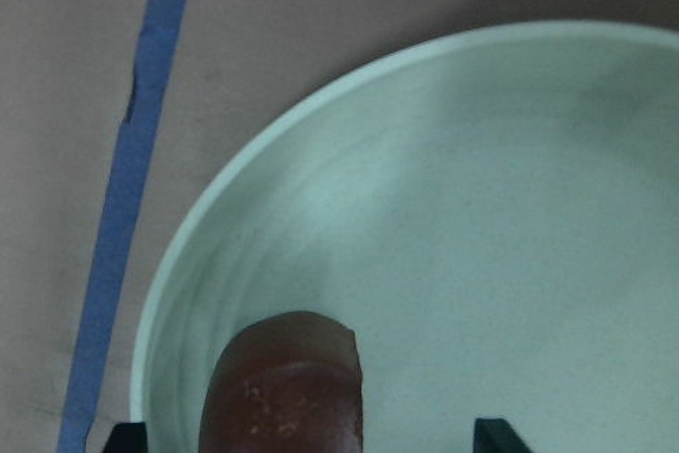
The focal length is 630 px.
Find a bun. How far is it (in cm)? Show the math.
Pixel: (282, 427)
Opposite edges: (200, 427), (362, 427)
Size in the image = 362 - 200 = 162 px
True size: about 4.0 cm
Distance from the camera = focal length * true size / size in the image = 630 * 4.0 / 162 = 15.6 cm
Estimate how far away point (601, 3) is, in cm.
15.4
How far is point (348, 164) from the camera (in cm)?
16.3
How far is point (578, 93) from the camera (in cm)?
14.9
